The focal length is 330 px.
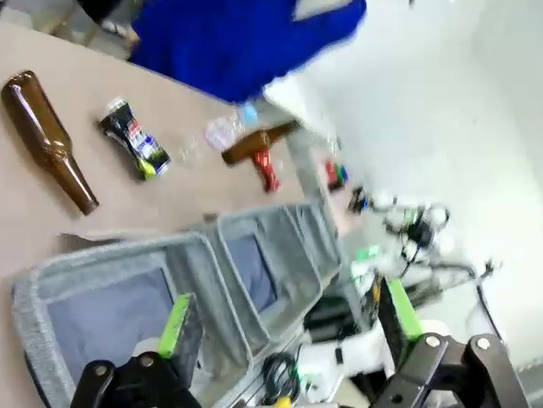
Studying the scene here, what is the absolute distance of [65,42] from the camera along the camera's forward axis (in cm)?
42.4

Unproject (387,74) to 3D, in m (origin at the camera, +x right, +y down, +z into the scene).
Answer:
(1.270, -1.424, 3.317)

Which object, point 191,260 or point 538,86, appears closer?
point 191,260

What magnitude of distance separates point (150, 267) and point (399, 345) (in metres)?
0.415

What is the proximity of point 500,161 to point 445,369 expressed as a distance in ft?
12.076

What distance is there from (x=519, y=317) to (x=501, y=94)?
2433mm

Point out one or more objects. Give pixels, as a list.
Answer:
- Bottle basket (39, 285)

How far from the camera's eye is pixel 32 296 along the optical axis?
22.5 centimetres

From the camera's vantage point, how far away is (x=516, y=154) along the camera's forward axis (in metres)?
2.795

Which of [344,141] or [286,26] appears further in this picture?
[344,141]

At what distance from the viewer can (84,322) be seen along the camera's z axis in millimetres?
327

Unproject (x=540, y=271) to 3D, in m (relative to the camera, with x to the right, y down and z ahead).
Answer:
(2.903, 0.720, 2.710)

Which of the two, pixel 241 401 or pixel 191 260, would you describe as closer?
pixel 191 260

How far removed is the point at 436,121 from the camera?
3.164 metres

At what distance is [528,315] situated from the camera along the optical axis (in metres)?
2.767

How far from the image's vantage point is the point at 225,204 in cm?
71.1

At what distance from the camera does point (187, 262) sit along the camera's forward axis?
1.580 feet

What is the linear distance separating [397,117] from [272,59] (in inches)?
110.37
